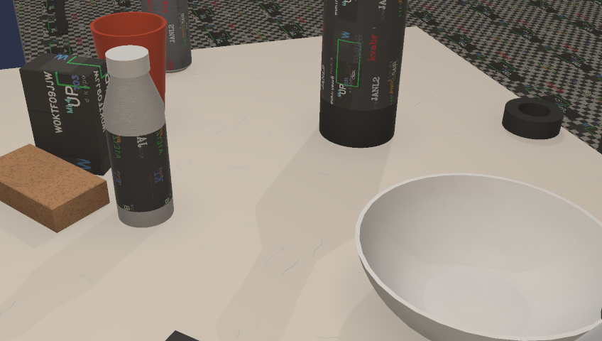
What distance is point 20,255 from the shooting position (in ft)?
1.634

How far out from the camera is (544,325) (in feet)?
1.435

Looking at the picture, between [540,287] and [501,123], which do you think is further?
[501,123]

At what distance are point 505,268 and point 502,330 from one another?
0.209 feet

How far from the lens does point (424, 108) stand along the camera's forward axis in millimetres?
724

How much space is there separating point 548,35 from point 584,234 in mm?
3215

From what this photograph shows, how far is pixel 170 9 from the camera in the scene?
2.462 feet

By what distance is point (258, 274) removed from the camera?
0.485 m

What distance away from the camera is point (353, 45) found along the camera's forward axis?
0.595 metres

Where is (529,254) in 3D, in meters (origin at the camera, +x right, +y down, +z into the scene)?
(0.165, 0.061, 0.484)

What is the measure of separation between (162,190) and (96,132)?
0.095 m

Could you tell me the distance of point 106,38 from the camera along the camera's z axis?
23.85 inches

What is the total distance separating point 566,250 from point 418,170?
0.173m

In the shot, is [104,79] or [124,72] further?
[104,79]

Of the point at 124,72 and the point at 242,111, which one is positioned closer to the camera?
the point at 124,72

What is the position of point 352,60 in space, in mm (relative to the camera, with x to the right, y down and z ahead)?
(46, -98, 602)

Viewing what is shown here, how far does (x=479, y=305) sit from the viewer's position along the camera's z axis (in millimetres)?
455
